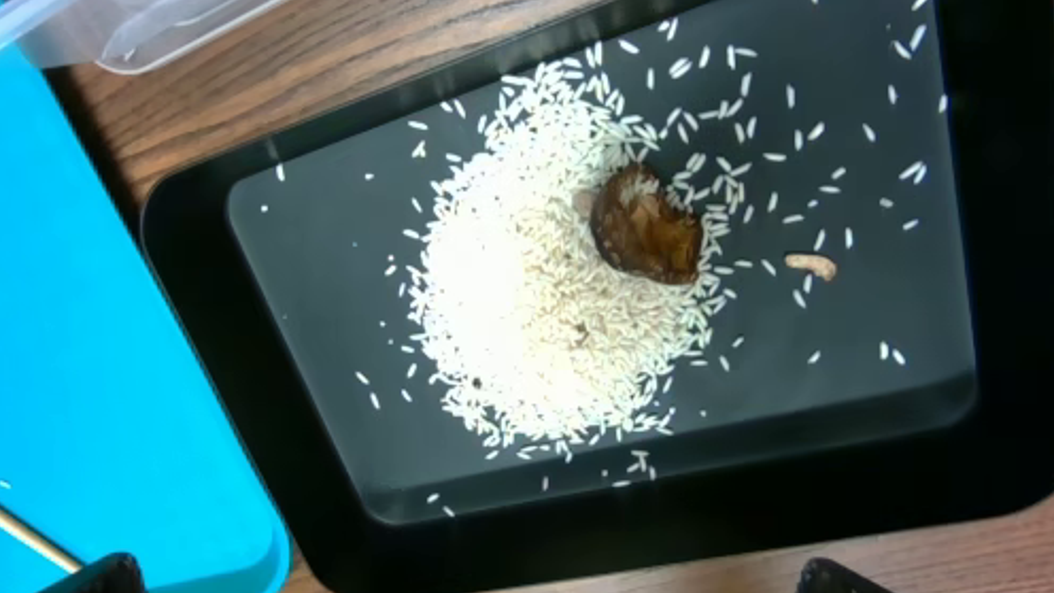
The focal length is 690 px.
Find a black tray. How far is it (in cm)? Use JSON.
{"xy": [1004, 215], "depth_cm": 20.8}
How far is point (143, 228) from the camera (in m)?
0.237
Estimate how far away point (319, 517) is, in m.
0.298
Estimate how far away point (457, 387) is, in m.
0.281
